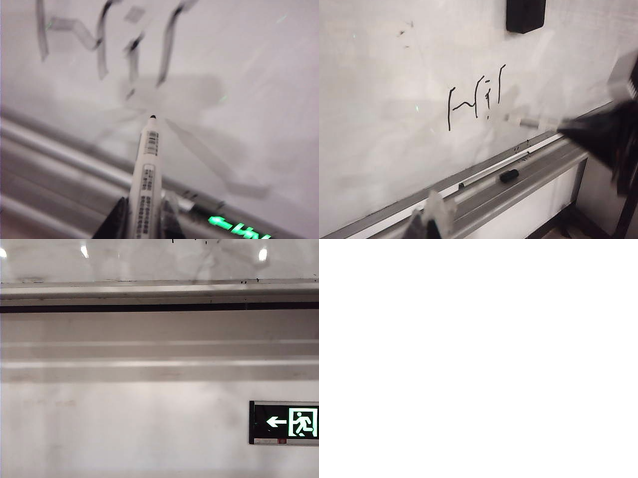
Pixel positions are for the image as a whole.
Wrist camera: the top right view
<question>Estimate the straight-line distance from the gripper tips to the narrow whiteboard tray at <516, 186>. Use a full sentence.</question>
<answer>The narrow whiteboard tray at <516, 186> sits 288 millimetres from the gripper's fingertips.</answer>
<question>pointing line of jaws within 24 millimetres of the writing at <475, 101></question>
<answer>No</answer>
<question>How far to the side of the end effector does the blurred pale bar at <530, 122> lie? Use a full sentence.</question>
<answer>Seen from the wrist camera, the blurred pale bar at <530, 122> is offset from the fingertips by 134 millimetres to the right.</answer>
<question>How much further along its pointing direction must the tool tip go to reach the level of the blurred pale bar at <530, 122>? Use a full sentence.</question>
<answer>The blurred pale bar at <530, 122> lies ahead of the gripper tips, along the gripper axis, by 215 millimetres.</answer>
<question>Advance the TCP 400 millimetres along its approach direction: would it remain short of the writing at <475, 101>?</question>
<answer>No</answer>
